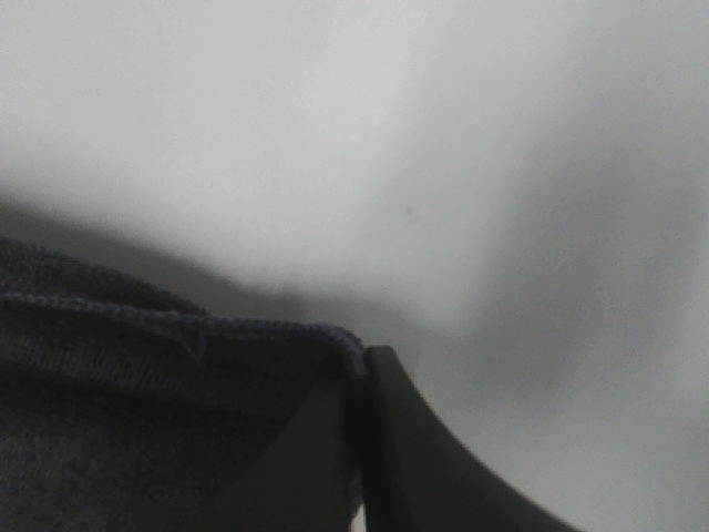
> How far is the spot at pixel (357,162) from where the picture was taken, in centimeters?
Depth: 16 cm.
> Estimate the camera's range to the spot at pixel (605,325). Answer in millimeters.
It's 173 mm away.
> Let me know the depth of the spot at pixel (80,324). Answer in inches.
6 in.
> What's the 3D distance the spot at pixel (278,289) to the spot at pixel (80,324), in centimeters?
I get 5 cm.
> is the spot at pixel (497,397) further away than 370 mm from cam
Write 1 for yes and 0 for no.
0
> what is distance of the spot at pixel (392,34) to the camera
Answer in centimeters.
It's 16 cm away.
